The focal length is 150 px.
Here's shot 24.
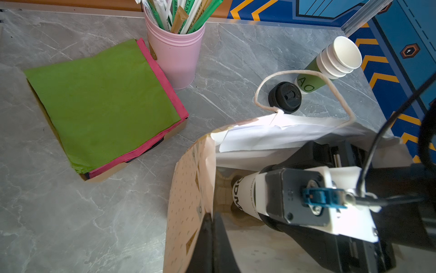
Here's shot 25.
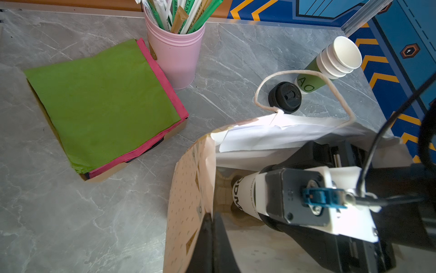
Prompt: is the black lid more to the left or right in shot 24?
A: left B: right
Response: B: right

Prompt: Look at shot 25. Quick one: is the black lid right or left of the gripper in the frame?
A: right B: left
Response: A: right

